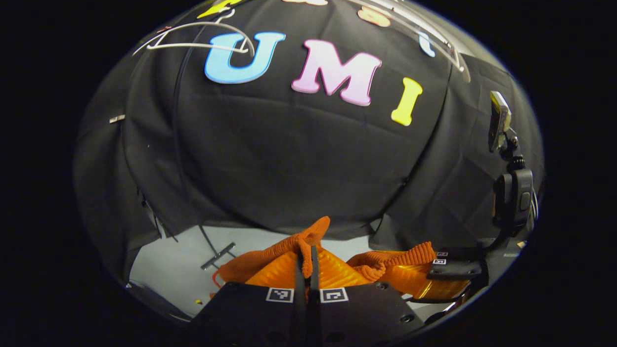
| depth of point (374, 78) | 21 in |
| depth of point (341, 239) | 42 in |
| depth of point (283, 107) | 22 in |
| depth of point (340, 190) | 32 in |
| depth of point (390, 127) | 26 in |
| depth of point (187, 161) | 23 in |
